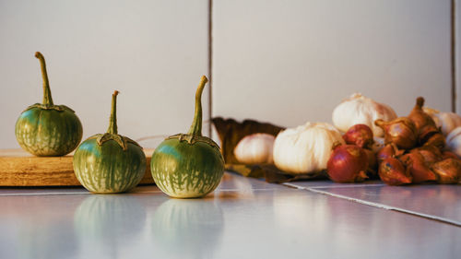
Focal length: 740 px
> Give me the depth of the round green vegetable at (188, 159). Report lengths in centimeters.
42.4 centimeters
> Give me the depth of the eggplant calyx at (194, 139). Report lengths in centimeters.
43.4 centimeters
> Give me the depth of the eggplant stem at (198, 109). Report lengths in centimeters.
43.7 centimeters
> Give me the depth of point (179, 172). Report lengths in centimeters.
42.6 centimeters
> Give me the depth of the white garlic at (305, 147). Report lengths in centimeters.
57.7 centimeters
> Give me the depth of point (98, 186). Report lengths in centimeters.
45.7 centimeters
